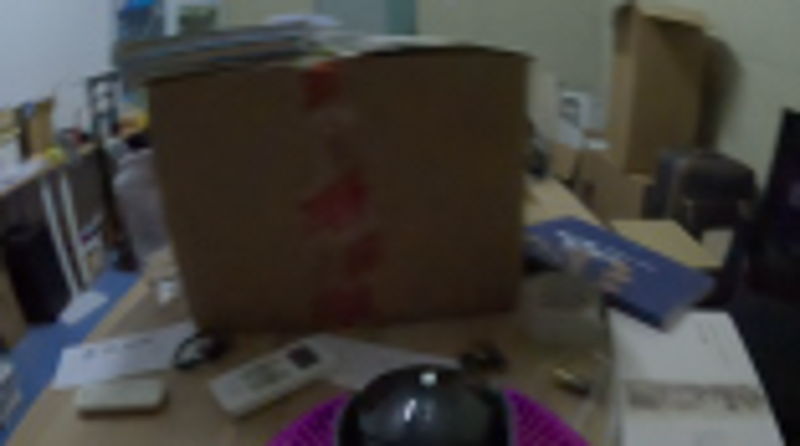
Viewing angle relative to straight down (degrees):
68
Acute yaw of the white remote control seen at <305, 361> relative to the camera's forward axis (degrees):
51
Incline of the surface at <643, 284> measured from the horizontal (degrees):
6
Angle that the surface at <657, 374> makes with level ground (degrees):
1
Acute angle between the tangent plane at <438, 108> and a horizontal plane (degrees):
90
